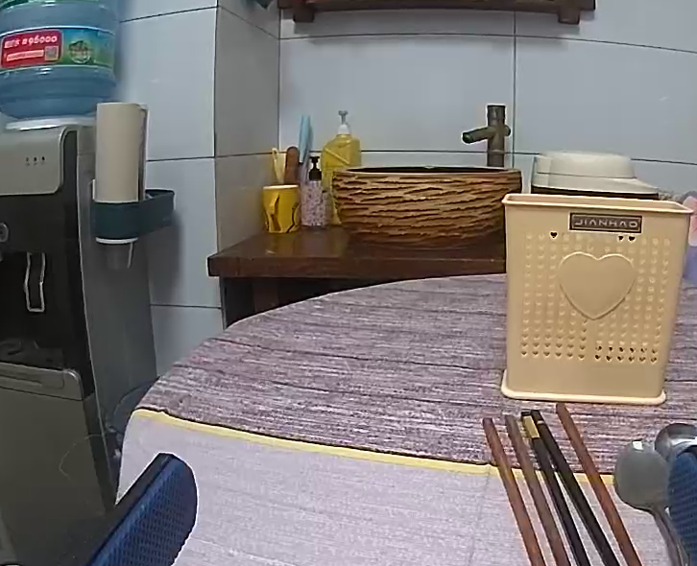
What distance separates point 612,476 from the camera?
0.32 metres

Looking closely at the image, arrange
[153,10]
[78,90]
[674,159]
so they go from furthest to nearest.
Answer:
1. [674,159]
2. [153,10]
3. [78,90]

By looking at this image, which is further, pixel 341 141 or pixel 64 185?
pixel 341 141

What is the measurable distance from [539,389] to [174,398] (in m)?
0.29

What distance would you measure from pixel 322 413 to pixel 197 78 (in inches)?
33.92

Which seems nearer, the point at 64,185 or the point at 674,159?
the point at 64,185

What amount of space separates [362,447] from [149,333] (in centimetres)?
92.5

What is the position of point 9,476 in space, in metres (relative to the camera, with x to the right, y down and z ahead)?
(-0.715, 0.388, 1.027)

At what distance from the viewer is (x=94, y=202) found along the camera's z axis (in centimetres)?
93.8

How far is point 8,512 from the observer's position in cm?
105.5

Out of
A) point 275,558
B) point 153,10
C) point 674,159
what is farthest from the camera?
point 674,159

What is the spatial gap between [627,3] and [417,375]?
4.118 ft

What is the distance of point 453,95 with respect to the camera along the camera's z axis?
1.38 metres

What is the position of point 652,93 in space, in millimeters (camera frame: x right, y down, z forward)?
(751, -485, 1287)

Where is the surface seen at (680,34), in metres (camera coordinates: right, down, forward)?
(0.826, -0.648, 1.235)

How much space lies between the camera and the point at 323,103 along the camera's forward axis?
4.746ft

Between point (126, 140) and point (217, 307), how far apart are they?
0.40m

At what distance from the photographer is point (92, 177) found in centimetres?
93.2

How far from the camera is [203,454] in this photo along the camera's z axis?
1.244 ft

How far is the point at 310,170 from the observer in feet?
4.43

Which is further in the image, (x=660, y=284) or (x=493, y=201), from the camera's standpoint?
(x=493, y=201)

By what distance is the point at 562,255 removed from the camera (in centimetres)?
40.5

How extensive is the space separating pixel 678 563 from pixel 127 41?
1.23 meters
